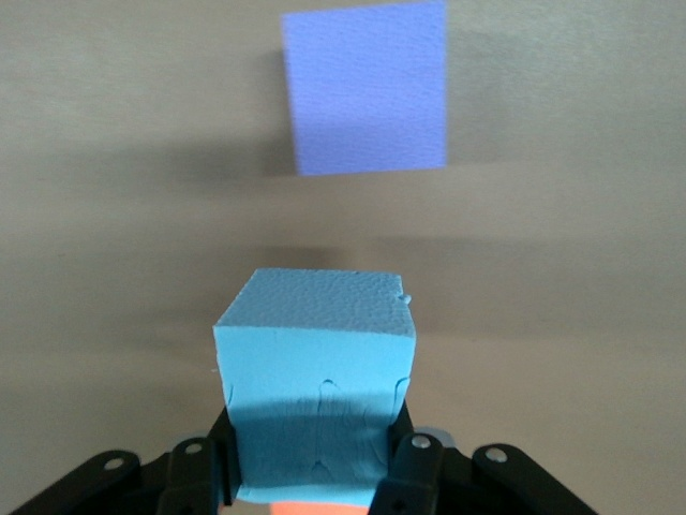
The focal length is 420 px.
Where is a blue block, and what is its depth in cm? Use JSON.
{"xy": [315, 343], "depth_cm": 12.0}
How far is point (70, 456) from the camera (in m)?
0.307
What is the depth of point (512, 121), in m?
0.208
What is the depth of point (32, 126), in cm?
22.4
